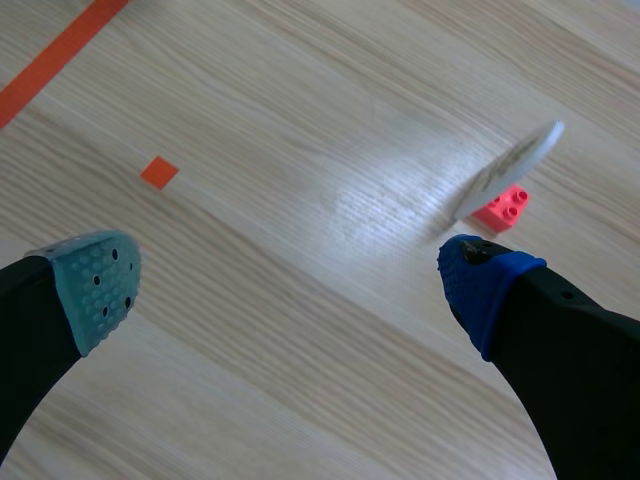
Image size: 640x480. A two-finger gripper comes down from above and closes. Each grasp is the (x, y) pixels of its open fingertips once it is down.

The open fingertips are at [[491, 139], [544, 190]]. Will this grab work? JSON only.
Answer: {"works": true}

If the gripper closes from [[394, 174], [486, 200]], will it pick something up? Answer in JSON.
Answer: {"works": false, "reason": "misses"}

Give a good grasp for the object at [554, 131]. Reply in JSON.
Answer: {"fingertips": [[502, 147], [537, 173]]}

